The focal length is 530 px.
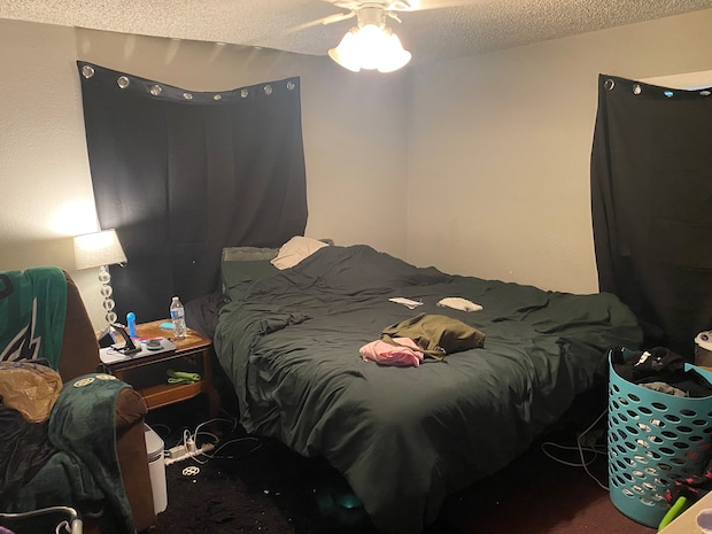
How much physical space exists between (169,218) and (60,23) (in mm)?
1109

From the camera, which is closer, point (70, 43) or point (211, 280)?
point (70, 43)

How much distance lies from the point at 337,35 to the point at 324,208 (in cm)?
127

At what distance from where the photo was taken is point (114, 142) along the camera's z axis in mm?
2926

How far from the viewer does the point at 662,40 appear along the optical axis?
2740 mm

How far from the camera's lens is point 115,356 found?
247 cm

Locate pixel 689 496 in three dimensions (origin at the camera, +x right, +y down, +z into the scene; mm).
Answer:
(1113, 766, 1759)

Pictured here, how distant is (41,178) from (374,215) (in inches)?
88.6

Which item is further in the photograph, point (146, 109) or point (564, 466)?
point (146, 109)

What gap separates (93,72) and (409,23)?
167cm

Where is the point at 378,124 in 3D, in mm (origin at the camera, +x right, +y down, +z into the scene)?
(172, -1092, 4077)

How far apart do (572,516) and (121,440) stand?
1748mm

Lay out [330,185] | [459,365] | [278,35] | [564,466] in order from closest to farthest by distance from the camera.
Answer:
[459,365] < [564,466] < [278,35] < [330,185]

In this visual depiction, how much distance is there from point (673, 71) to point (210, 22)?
2362 millimetres

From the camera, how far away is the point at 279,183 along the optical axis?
357cm

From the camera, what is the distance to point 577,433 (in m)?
2.58

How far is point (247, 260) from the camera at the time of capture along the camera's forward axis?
336 cm

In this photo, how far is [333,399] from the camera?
6.24ft

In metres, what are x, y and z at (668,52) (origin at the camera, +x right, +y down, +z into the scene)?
(1.61, -1.10, 2.72)

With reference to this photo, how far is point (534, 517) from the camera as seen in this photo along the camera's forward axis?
209cm

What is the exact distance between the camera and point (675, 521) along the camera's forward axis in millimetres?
1131

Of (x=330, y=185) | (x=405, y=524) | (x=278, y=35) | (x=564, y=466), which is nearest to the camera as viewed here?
(x=405, y=524)

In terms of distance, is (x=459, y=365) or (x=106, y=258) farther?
(x=106, y=258)
